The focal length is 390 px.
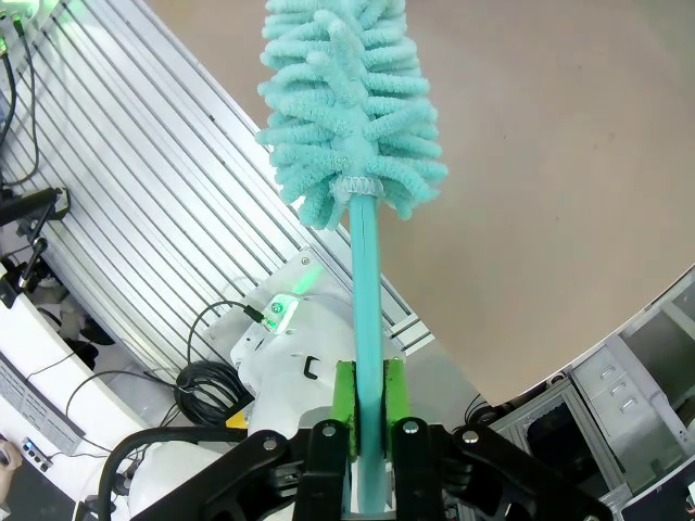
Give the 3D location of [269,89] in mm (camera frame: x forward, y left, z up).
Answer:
(130, 28, 65)

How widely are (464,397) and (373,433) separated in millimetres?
1515

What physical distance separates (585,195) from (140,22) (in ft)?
2.011

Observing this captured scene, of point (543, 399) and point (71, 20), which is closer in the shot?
point (71, 20)

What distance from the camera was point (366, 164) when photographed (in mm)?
121

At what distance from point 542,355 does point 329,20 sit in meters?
0.441

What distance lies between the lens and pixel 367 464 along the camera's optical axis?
12.2 centimetres

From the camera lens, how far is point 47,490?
769 millimetres

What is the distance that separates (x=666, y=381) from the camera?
3.604ft

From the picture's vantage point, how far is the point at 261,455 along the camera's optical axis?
0.094m

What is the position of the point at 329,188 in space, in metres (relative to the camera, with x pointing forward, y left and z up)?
(0.129, 0.006, 0.027)

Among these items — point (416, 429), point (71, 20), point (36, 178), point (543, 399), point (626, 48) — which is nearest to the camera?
point (416, 429)

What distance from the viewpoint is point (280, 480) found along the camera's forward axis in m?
0.095

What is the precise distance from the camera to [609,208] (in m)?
0.354

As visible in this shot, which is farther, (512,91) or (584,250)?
(584,250)

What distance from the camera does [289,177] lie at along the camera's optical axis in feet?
0.425

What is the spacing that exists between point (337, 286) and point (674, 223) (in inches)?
18.26

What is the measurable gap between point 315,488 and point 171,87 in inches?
21.23

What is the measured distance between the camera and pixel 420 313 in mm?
415

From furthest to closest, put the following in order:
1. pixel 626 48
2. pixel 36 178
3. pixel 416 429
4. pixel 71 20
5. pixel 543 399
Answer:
pixel 543 399
pixel 36 178
pixel 71 20
pixel 626 48
pixel 416 429

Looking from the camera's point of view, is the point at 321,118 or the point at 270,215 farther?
the point at 270,215

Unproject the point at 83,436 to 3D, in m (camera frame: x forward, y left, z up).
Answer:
(0.609, 0.528, -0.336)

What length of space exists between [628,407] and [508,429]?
0.468m
